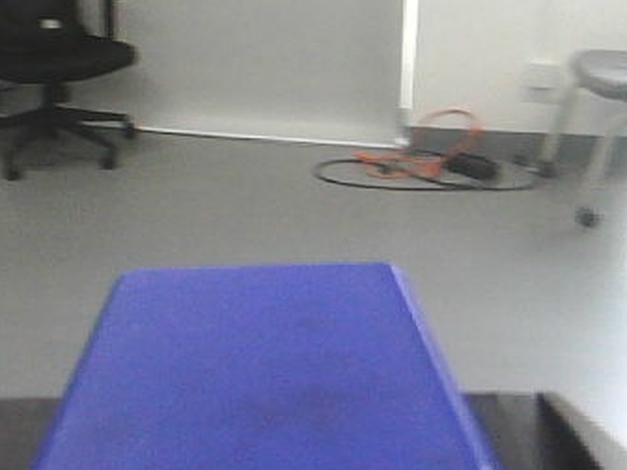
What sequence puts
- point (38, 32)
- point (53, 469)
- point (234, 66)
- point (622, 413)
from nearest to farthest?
point (53, 469) → point (622, 413) → point (38, 32) → point (234, 66)

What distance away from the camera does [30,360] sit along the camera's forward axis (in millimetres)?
2048

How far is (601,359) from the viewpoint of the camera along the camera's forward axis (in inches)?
81.69

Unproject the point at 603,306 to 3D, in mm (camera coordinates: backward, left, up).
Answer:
(-2296, -695, -172)

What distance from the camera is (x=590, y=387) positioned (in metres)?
1.976

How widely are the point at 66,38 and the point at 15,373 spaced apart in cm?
135.9

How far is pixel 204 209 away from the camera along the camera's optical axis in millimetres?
2877

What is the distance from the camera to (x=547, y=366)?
2.052 metres

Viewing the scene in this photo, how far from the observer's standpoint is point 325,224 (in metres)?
2.768

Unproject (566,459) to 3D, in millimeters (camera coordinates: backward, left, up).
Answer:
(-97, -26, -23)

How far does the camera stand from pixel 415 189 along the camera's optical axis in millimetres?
3008

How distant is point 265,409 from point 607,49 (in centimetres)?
313.2

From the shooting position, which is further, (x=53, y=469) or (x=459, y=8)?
(x=459, y=8)

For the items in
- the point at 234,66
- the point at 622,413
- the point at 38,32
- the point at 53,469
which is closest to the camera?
the point at 53,469

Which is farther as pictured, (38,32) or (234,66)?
(234,66)

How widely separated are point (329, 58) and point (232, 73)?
1.151 ft

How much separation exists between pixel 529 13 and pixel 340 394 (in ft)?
10.086

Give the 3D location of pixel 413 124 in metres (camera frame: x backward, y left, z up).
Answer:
(-3.213, -0.341, 0.385)

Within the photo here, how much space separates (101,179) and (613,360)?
1785mm

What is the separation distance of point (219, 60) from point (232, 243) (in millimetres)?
892

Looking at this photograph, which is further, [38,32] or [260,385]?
[38,32]

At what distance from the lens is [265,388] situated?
91 mm

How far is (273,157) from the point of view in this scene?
3.300 meters
